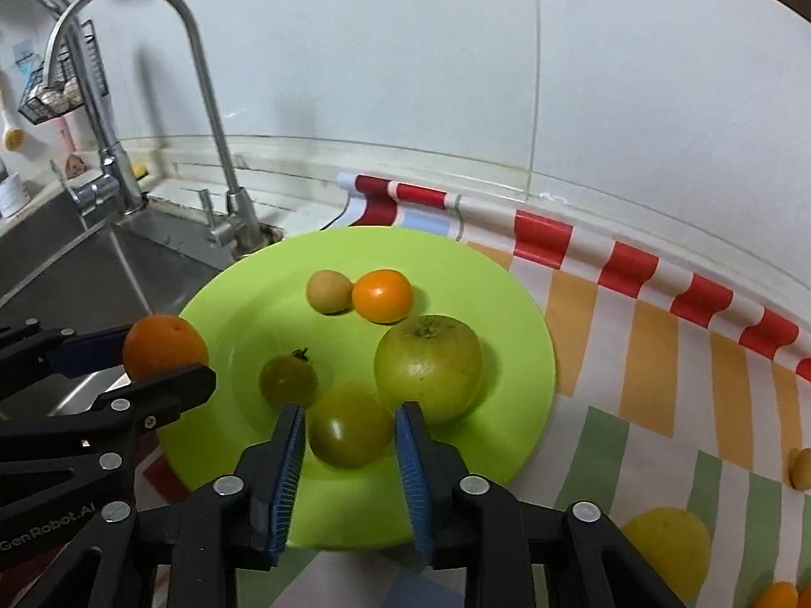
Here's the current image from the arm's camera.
A gripper starting at the camera moves straight at a fixed speed. Which of the small orange fruit near x=382, y=296 or the green tomato near x=351, y=430 takes less time to reach? Answer in JSON. -> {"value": "the green tomato"}
If this photo were rotated 180 degrees, which would then sit nearer the bottom edge, the small orange fruit near x=382, y=296 or the green tomato near x=351, y=430? Answer in JSON. -> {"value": "the small orange fruit"}
Would the small tan fruit near x=329, y=291 lead if the small tan fruit near x=329, y=291 and the green apple got reeled in toward the camera together? Answer in JSON. -> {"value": "no"}
In a camera frame with z pointing forward, is the z-offset from the green apple to the small tan fruit near x=329, y=291 negative or positive? Answer in JSON. -> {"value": "positive"}
If y increases upward from the bottom of the image, is the y of the green tomato near x=351, y=430 minus the y of the small orange fruit near x=382, y=296 negative or positive? Answer in JSON. -> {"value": "negative"}
